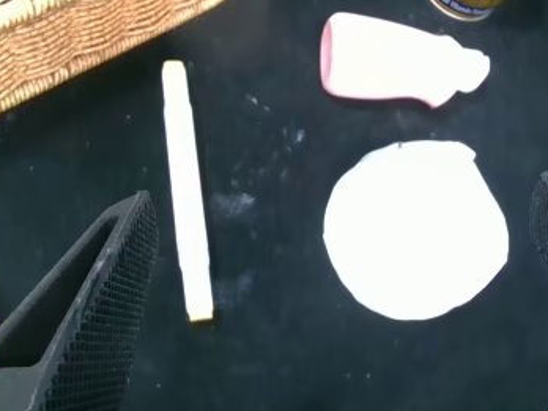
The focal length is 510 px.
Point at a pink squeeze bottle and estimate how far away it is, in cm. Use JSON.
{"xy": [386, 60], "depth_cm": 32.3}
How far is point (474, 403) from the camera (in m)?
0.298
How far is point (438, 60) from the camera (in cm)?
33.5
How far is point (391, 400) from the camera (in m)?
0.286
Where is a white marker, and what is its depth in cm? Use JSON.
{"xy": [183, 164], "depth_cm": 28.6}
